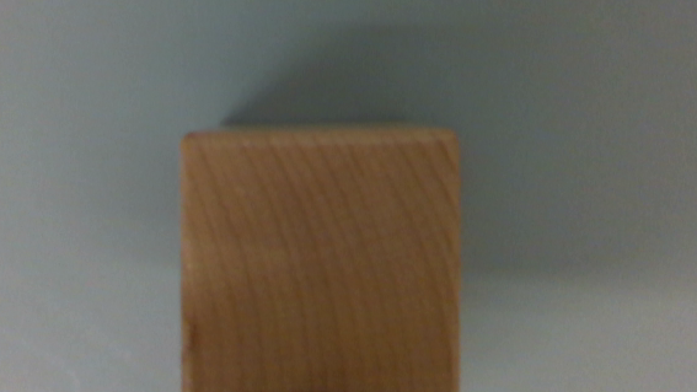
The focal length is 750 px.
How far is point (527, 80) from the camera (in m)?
0.156
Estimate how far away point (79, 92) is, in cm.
15.6
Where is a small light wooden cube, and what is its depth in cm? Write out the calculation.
Pixel: (321, 231)
Edge pixels: (181, 266), (458, 265)
Apparent size = sqrt((458 - 181)**2 + (266 - 265)**2) = 277 px
Actual size ~ 4.3 cm
Distance = focal length * actual size / apparent size = 750 * 4.3 / 277 = 11.6 cm
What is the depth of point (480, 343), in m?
0.160
